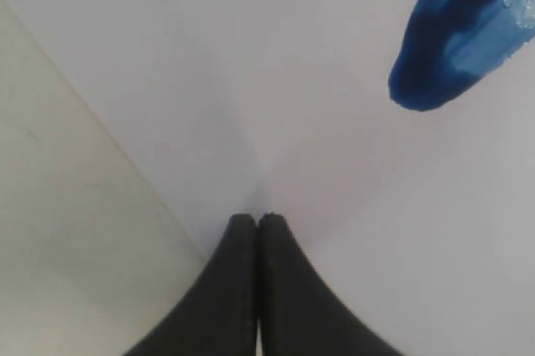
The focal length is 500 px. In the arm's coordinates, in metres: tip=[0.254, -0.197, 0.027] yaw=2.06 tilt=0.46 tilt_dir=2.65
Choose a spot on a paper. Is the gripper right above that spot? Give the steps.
Paper: at (232, 20)
Where the gripper would land: (241, 238)
Error right in the image ≈ -0.003 m
Error up in the image ≈ 0.055 m
Image right, in the arm's axes = (cos(yaw), sin(yaw)) = (cos(2.06), sin(2.06)) = (-0.470, 0.883)
Image up, in the arm's axes = (-sin(yaw), cos(yaw)) = (-0.883, -0.470)
Move = error right × image right + error up × image up = -0.003 × (-0.470, 0.883) + 0.055 × (-0.883, -0.470) = (-0.047, -0.028) m
Goal = tip + move = (0.254, -0.197) + (-0.047, -0.028) = (0.207, -0.225) m
Length of the move = √((-0.047)² + (-0.028)²) = 0.055 m
Lined up (within 0.02 m)? 0.055 ≥ 0.02, so no
